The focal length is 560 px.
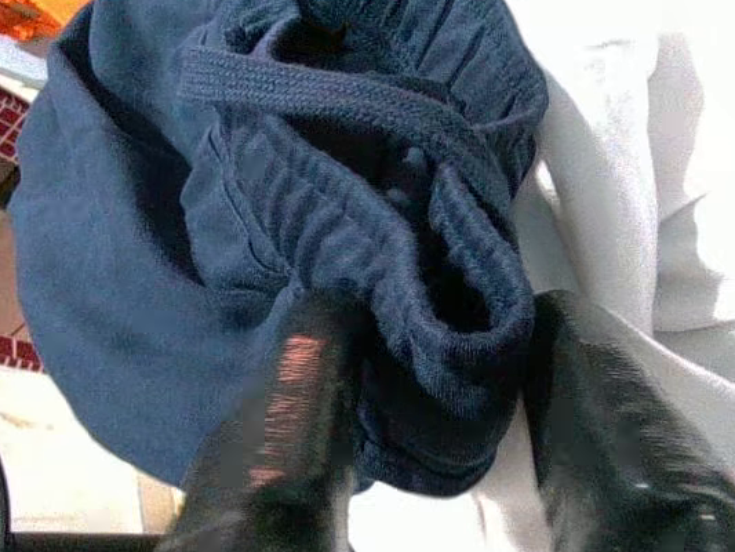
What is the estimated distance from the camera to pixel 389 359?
0.279 feet

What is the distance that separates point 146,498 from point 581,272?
103.9 centimetres

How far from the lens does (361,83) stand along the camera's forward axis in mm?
93

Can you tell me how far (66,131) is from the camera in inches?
8.28

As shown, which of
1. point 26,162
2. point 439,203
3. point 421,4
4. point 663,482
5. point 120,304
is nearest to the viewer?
point 663,482

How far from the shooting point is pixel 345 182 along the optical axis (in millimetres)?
92

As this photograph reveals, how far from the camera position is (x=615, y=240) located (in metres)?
0.111

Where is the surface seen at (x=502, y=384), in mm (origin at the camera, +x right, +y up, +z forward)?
(19, -16, 79)

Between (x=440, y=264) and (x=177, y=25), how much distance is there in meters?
0.169

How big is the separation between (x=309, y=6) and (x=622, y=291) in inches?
3.78

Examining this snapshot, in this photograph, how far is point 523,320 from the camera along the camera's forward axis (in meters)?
0.075

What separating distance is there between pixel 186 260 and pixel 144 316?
0.020 metres

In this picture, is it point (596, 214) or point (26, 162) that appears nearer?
point (596, 214)

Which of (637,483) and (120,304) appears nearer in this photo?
(637,483)

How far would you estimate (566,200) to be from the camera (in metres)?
0.114

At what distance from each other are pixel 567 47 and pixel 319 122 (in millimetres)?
56

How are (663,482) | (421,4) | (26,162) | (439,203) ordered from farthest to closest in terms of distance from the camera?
(26,162)
(421,4)
(439,203)
(663,482)

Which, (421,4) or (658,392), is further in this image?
(421,4)

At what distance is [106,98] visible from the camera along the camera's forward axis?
0.706 feet

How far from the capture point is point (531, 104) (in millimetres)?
109

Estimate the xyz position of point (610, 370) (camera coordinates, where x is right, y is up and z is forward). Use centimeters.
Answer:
(3.0, -1.2, 6.6)

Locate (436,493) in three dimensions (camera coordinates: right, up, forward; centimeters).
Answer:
(1.1, -3.6, 9.1)

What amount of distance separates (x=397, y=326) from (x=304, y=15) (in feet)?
0.282
